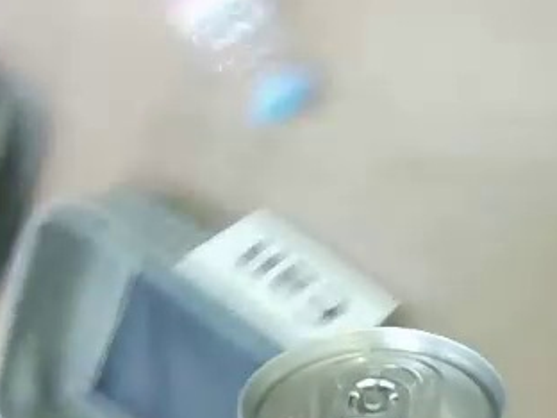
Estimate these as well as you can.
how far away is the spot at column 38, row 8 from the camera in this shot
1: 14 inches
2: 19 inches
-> 2
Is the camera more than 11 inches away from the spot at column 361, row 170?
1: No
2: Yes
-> 2
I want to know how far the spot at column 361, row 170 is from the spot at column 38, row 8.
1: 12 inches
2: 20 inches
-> 1
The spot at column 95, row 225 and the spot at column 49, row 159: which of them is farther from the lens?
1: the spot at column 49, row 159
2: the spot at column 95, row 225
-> 1
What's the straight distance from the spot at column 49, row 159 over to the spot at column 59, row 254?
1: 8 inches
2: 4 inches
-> 2
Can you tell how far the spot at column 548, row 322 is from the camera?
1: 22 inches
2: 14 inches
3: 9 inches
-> 2
